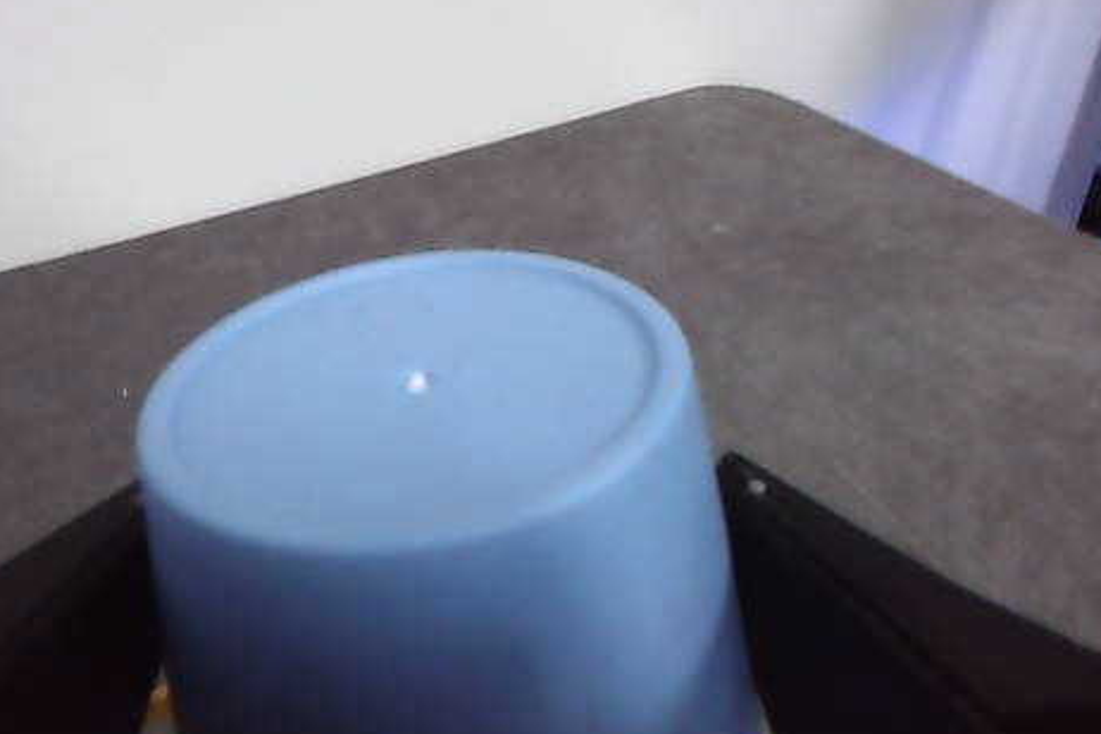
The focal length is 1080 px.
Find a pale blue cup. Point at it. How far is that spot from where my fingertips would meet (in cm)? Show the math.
Where the fingertips would meet: pixel (450, 494), depth: about 13.3 cm
Pale blue cup: pixel (442, 558), depth: about 8.8 cm
Ahead = object depth - fingertip depth = 8.8 - 13.3 = -4.5 cm
Right of the fingertips: about -0.1 cm
Down from the fingertips: about -0.4 cm
Distance = sqrt(ahead^2 + right^2 + down^2) = sqrt((-4.5)^2 + (-0.1)^2 + (-0.4)^2) = 4.5 cm
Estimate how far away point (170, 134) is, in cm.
63.5
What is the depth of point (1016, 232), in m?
0.690
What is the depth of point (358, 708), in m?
0.091
